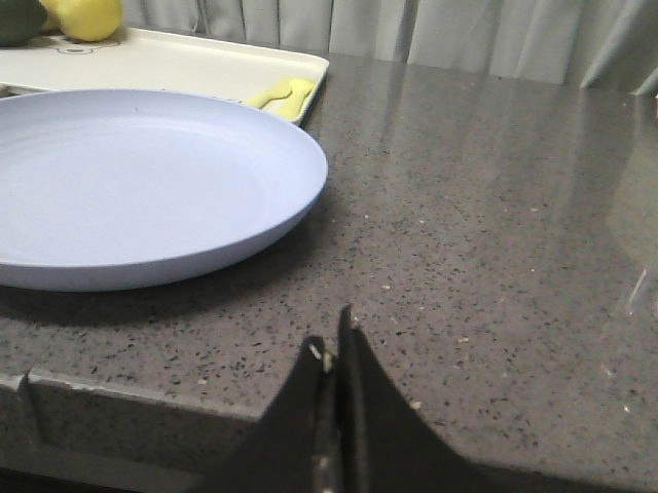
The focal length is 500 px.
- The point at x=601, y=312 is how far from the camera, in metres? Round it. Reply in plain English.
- Along the camera's viewing axis, the point at x=601, y=312 is 0.25 metres out.
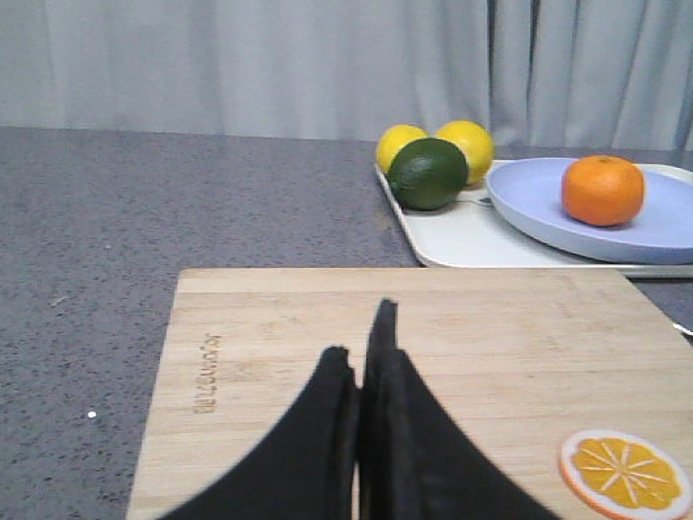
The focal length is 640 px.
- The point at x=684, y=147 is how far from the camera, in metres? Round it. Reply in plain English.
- Along the camera's viewing axis, the point at x=684, y=147 is 0.89 metres out.
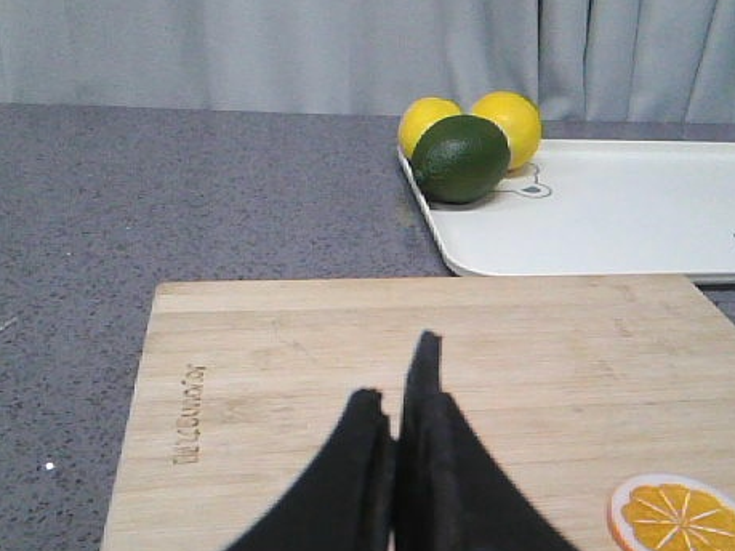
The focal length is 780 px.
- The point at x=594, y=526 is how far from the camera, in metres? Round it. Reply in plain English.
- Along the camera's viewing axis, the point at x=594, y=526 is 0.31 metres out.
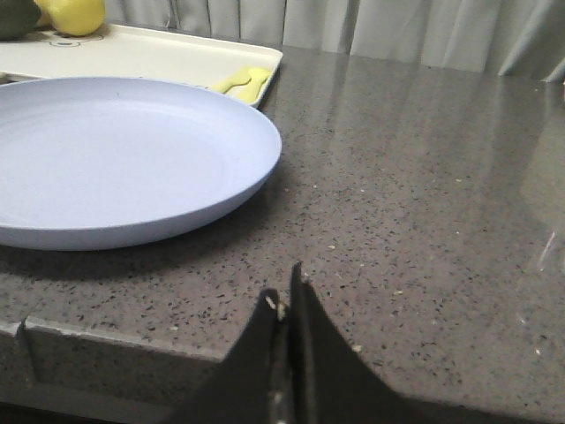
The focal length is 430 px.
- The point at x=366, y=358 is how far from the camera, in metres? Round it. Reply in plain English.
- Along the camera's viewing axis, the point at x=366, y=358 is 0.19 metres out.
